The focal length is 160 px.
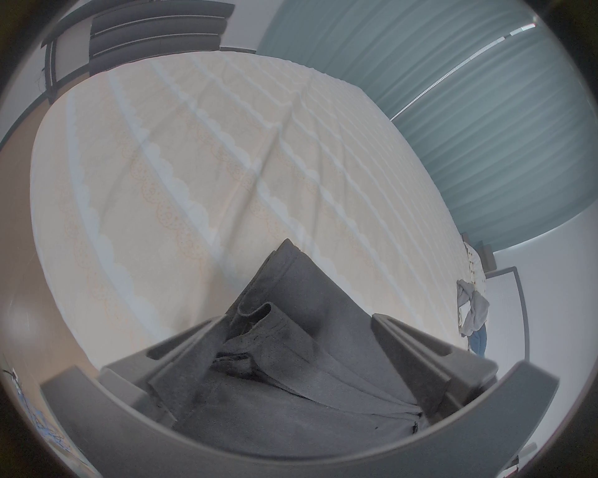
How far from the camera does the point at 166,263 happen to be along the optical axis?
96 mm

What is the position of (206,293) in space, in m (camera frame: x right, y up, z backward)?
(-0.066, -0.040, -0.106)

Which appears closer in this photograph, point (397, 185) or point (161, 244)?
point (161, 244)

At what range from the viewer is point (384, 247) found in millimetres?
242

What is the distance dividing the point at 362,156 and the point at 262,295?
34.3cm

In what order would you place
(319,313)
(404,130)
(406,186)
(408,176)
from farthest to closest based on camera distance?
(404,130)
(408,176)
(406,186)
(319,313)

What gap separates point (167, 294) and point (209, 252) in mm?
44

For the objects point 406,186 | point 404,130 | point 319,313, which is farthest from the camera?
point 404,130

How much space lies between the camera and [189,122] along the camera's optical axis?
0.14 meters

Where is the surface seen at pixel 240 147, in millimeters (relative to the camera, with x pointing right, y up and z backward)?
(-64, 103, -161)

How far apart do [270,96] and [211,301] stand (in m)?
0.32

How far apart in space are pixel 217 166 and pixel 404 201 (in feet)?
1.36

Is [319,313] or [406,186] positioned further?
[406,186]

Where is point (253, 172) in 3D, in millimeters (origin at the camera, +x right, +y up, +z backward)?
(-45, 68, -155)

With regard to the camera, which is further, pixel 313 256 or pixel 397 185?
pixel 397 185

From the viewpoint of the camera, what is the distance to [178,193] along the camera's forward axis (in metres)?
0.11

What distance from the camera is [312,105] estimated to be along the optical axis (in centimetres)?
29.0

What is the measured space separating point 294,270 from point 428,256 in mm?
406

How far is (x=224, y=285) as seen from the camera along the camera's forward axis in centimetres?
11.5

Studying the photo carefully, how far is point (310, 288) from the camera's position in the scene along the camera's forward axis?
0.13 metres

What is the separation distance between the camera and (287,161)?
0.19 m

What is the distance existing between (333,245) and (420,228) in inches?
13.46

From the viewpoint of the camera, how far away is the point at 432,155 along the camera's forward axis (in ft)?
3.29
